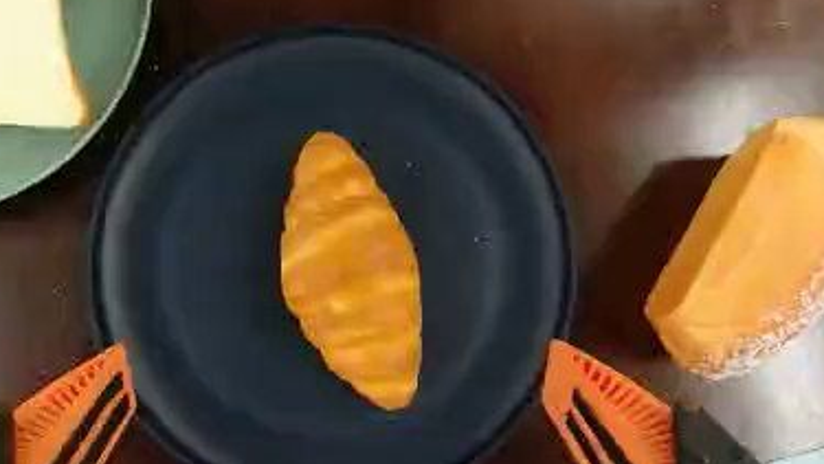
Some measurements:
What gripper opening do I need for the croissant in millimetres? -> 68 mm.
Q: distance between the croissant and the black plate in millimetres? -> 112 mm.
